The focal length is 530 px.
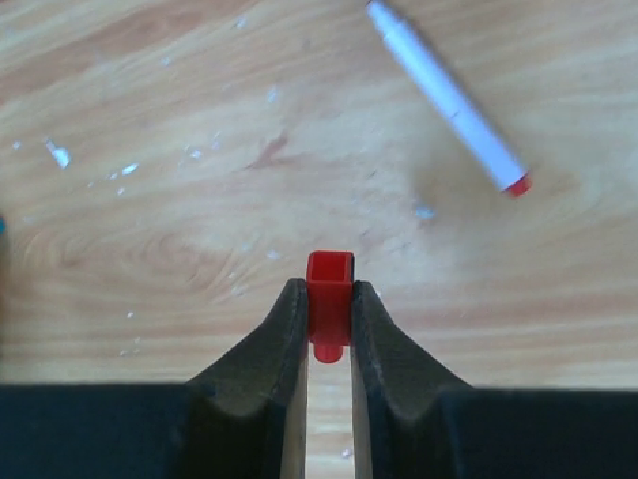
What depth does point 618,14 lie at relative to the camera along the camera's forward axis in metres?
0.156

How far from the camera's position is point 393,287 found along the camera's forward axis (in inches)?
8.48

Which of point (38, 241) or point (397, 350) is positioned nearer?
point (397, 350)

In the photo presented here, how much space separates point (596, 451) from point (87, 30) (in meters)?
0.253

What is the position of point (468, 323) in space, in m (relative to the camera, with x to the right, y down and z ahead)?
(0.059, 0.033, 0.208)

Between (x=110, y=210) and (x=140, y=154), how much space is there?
0.119 feet

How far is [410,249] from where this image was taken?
207mm

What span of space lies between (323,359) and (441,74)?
0.101 metres

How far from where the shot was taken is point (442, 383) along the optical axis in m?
0.080

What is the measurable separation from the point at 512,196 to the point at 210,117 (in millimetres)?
125

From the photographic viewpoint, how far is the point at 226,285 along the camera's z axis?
0.811 ft

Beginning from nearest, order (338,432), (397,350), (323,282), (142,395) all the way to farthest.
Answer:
(142,395) < (397,350) < (323,282) < (338,432)

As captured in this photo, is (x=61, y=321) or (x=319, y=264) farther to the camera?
(x=61, y=321)

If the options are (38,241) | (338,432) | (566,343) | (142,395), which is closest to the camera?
(142,395)

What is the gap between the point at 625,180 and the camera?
171 millimetres

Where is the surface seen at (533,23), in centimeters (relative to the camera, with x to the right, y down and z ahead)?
(6.9, -7.0, 16.5)

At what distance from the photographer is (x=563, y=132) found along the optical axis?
0.567 ft

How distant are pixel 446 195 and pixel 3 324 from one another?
27.4 centimetres

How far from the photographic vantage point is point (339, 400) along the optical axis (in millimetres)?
244

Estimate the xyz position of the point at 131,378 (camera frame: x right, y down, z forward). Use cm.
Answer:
(-10.2, 7.6, 29.3)

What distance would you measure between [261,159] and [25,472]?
0.632ft

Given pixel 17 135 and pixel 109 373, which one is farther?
pixel 109 373

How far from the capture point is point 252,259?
9.32 inches
